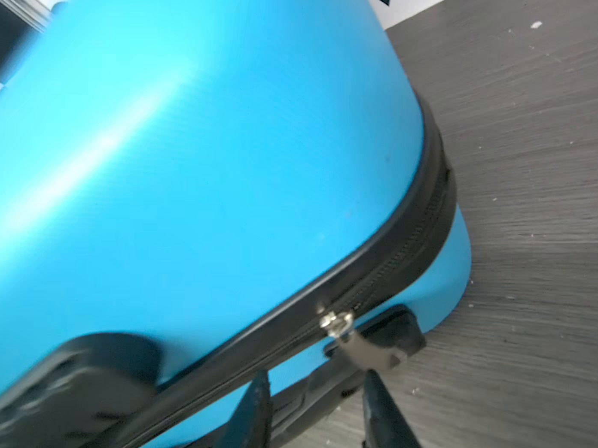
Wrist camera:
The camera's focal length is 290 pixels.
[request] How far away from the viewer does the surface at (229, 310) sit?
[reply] 0.101 metres
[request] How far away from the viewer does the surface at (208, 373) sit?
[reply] 0.111 metres
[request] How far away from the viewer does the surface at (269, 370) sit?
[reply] 0.130 metres
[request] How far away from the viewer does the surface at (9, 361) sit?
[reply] 0.095 metres
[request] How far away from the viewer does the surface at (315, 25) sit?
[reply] 0.065 metres
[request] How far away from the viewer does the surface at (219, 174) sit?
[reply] 0.074 metres
